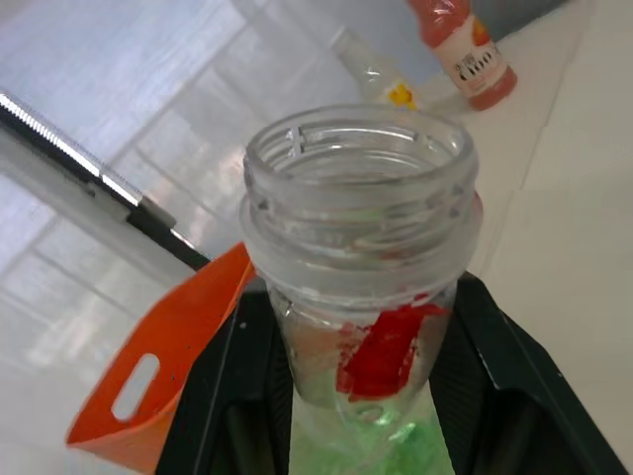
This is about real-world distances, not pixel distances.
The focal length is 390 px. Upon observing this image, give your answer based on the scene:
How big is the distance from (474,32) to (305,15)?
549mm

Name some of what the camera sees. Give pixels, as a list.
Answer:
- juice bottle (361,256)

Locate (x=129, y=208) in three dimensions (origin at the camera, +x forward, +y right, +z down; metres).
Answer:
(0.652, -0.310, -0.043)

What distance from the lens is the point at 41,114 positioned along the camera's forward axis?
0.632 metres

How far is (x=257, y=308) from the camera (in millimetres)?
69

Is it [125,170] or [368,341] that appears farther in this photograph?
[125,170]

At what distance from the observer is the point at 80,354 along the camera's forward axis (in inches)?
24.32

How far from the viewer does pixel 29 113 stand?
600 mm

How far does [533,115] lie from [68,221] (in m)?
0.678

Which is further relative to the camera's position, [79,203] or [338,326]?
[79,203]

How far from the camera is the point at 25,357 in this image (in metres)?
0.584

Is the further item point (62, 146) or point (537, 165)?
point (62, 146)

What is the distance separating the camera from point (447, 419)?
7.2cm

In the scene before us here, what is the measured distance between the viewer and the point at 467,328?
0.064m

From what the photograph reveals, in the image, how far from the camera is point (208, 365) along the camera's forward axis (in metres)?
0.061

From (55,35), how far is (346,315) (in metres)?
0.820

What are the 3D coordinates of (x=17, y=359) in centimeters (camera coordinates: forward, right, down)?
(57.9, -44.5, 18.9)

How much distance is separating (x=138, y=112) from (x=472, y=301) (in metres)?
0.764
